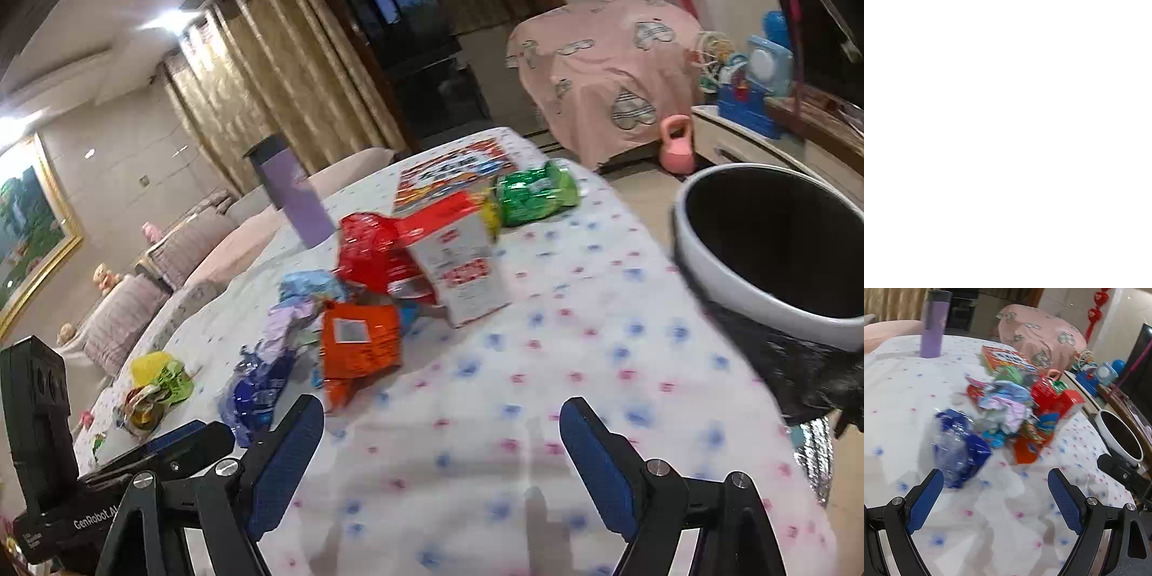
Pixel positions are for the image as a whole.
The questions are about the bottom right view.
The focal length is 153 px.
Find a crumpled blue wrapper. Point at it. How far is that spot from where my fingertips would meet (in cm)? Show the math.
Where the fingertips would meet: pixel (993, 468), depth ≈ 13.1 cm
Crumpled blue wrapper: pixel (962, 450), depth ≈ 14.5 cm
Ahead = object depth - fingertip depth = 14.5 - 13.1 = 1.4 cm
Right of the fingertips ≈ -3.0 cm
Down from the fingertips ≈ -1.4 cm
Distance = sqrt(ahead^2 + right^2 + down^2) = sqrt(1.4^2 + (-3.0)^2 + (-1.4)^2) = 3.6 cm
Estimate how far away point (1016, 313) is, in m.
1.547
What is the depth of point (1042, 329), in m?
1.406
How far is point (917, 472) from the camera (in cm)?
15.6
